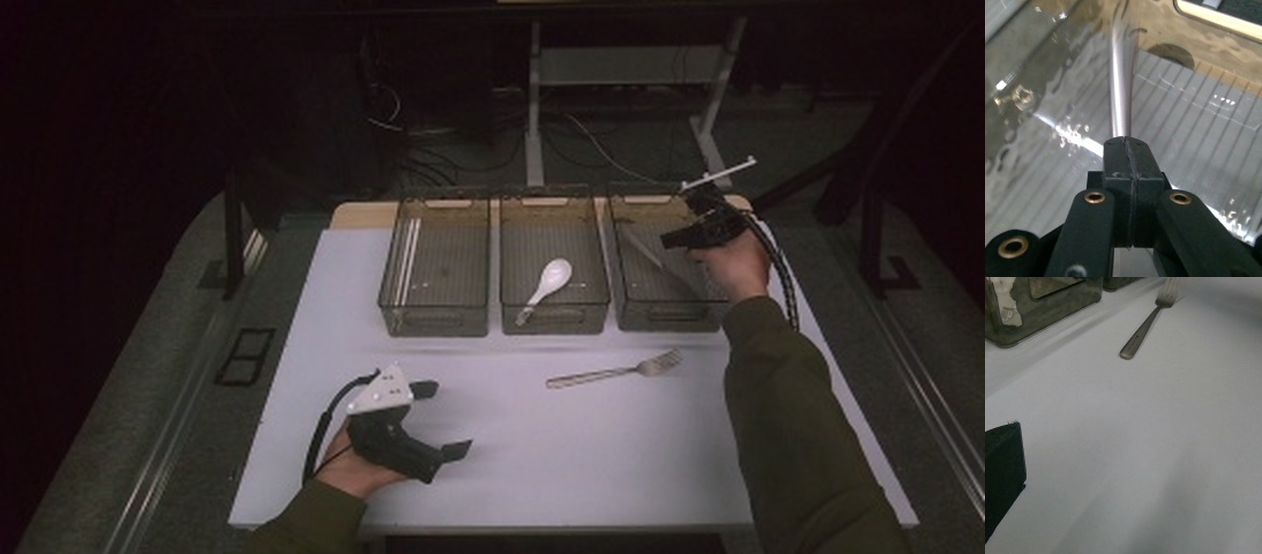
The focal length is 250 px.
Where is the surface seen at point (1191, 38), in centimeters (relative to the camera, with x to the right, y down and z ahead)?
(5.3, -7.9, 20.4)

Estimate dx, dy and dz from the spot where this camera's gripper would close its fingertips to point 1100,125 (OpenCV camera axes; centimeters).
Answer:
(-1.5, -1.7, 7.8)

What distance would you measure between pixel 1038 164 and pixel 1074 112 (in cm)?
4.9

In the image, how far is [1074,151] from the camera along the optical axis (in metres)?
0.183

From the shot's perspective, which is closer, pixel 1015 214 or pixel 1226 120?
pixel 1015 214

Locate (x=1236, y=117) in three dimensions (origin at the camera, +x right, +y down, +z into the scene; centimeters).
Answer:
(8.3, -1.6, 19.5)

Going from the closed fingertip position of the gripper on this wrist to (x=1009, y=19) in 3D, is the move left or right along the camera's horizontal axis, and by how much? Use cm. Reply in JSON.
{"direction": "left", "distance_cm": 6.1}

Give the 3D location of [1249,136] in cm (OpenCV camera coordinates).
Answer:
(9.0, -0.1, 18.9)

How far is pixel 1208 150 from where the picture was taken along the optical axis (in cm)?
18.5

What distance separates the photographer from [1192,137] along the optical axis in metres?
0.189

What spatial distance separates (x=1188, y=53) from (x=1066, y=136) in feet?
0.398

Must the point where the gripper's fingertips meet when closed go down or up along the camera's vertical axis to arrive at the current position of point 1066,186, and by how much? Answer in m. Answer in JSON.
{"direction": "down", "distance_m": 0.027}

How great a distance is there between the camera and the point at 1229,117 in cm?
19.5

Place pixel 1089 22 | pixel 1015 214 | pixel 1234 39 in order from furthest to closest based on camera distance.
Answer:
pixel 1089 22 → pixel 1234 39 → pixel 1015 214

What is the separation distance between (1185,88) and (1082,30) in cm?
10.3

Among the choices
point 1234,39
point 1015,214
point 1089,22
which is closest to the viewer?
point 1015,214

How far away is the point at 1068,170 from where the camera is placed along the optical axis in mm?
178

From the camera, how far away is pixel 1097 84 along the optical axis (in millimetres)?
203

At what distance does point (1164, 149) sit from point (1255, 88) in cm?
8.8

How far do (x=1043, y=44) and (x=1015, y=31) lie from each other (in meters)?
0.061

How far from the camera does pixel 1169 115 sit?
0.195 metres

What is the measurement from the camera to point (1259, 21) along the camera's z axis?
0.173m

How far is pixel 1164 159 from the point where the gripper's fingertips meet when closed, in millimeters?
77

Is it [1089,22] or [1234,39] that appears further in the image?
[1089,22]

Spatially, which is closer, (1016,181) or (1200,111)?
(1016,181)

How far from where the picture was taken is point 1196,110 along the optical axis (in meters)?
0.198
